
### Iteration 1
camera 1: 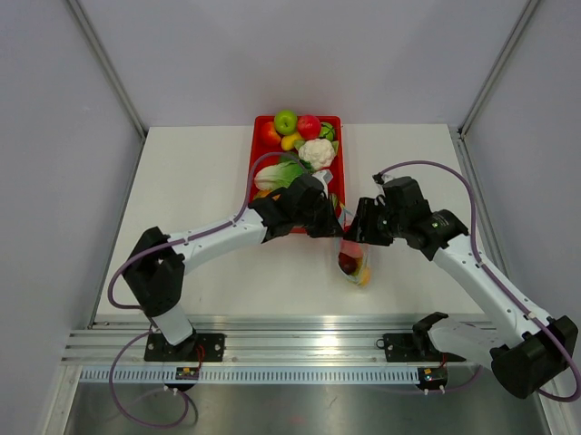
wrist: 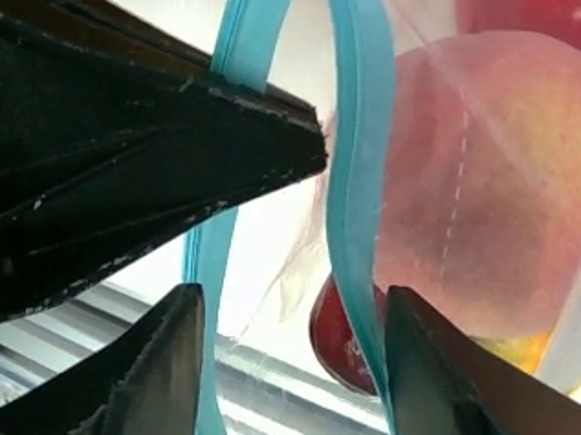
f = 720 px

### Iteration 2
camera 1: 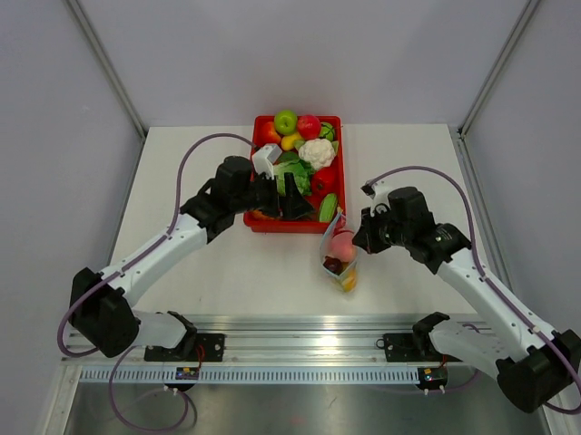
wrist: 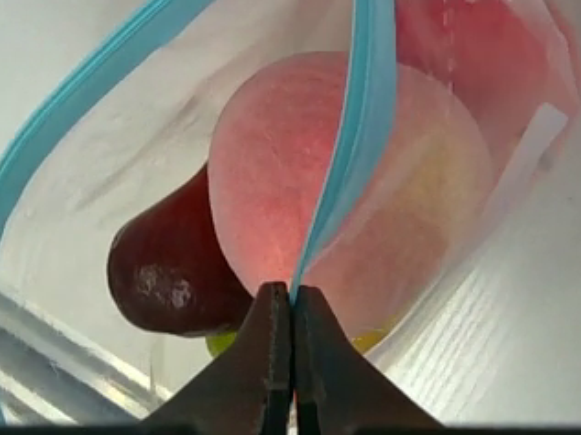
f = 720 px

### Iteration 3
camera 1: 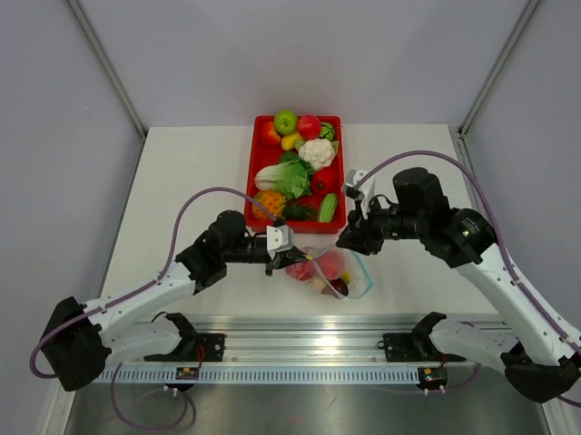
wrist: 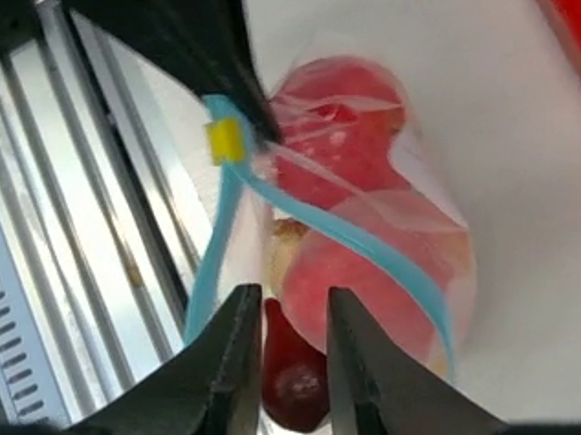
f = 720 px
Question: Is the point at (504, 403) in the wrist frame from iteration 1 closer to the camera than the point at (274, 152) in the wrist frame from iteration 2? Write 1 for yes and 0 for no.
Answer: 1

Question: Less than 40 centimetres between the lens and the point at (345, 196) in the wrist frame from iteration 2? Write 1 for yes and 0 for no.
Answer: 1

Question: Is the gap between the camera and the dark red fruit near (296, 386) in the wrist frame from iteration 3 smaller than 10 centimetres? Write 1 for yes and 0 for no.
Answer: 0

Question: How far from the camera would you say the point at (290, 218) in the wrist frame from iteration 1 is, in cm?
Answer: 36.2 centimetres

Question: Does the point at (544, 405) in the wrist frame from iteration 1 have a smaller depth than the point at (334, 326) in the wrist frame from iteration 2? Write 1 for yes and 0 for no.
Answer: 1

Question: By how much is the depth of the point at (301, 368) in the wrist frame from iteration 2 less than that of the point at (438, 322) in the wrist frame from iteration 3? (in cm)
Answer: 14.7 centimetres

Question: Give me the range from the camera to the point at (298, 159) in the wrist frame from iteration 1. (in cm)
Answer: 16.4 centimetres

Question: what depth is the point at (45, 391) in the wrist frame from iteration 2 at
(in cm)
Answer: 38.3 centimetres

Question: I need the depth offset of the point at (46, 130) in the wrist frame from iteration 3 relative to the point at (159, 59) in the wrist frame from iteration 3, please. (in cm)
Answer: 27.3 centimetres

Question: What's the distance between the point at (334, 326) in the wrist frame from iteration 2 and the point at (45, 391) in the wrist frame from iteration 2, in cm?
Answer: 30.9 centimetres

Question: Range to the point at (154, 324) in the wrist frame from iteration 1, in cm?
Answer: 11.8 centimetres

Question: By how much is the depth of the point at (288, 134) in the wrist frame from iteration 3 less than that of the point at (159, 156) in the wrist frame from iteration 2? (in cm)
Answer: 7.6 centimetres

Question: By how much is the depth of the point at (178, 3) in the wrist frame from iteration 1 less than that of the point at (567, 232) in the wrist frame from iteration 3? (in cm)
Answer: 5.9 centimetres

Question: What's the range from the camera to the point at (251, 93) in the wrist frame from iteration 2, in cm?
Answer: 17.6 centimetres

